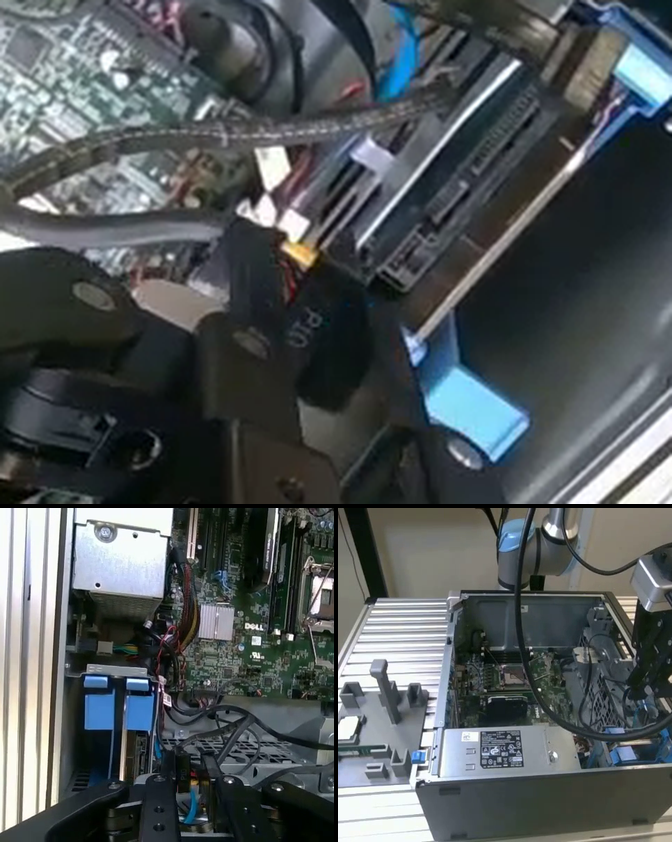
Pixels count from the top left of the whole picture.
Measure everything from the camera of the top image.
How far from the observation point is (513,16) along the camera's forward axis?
0.160 meters

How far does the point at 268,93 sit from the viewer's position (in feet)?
1.094

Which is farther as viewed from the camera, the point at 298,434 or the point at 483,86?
the point at 483,86

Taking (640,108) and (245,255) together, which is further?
(640,108)

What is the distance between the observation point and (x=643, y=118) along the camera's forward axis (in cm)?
22.7

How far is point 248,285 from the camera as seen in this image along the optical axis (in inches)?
5.32

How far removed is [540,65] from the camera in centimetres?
16.8

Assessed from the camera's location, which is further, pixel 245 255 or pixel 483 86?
pixel 483 86

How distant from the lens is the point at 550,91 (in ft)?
0.548

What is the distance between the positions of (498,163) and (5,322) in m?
0.126

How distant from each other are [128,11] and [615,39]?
0.198 meters

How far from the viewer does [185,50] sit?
326mm

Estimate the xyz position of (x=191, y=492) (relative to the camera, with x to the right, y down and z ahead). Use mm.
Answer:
(-14, 24, 95)

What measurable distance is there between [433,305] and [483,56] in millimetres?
53

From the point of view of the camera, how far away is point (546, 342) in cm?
24.7

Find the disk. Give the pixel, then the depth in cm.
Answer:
(471, 226), 20.7 cm

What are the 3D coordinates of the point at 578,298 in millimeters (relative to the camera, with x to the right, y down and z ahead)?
(59, 12, 246)
